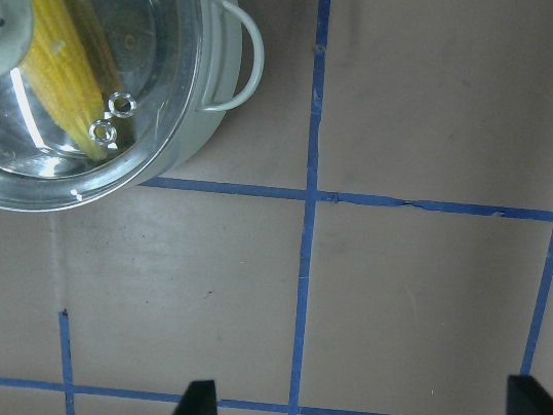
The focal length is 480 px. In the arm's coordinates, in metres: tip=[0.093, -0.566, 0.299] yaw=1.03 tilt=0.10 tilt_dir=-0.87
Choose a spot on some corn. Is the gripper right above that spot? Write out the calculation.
Corn: pixel (55, 66)
Where the gripper would land: (345, 212)
Offset right in the image ≈ -0.207 m
Offset up in the image ≈ 0.130 m
Image right, in the arm's axes = (cos(yaw), sin(yaw)) = (cos(1.03), sin(1.03)) = (0.515, 0.857)
Image up, in the arm's axes = (-sin(yaw), cos(yaw)) = (-0.857, 0.515)
Move = offset right · image right + offset up · image up = -0.207 · (0.515, 0.857) + 0.130 · (-0.857, 0.515) = (-0.218, -0.110) m
Goal = tip + move = (0.093, -0.566) + (-0.218, -0.110) = (-0.125, -0.676) m
Distance to move = √((-0.218)² + (-0.110)²) = 0.244 m
Lined up (within 0.02 m)? 0.244 ≥ 0.02, so no
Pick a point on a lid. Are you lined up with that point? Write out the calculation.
Lid: pixel (96, 46)
Where the gripper would land: (345, 212)
Offset right in the image ≈ -0.198 m
Offset up in the image ≈ 0.149 m
Image right, in the arm's axes = (cos(yaw), sin(yaw)) = (cos(1.03), sin(1.03)) = (0.515, 0.857)
Image up, in the arm's axes = (-sin(yaw), cos(yaw)) = (-0.857, 0.515)
Move = offset right · image right + offset up · image up = -0.198 · (0.515, 0.857) + 0.149 · (-0.857, 0.515) = (-0.230, -0.093) m
Goal = tip + move = (0.093, -0.566) + (-0.230, -0.093) = (-0.137, -0.659) m
Distance to move = √((-0.230)² + (-0.093)²) = 0.248 m
Lined up (within 0.02 m)? 0.248 ≥ 0.02, so no
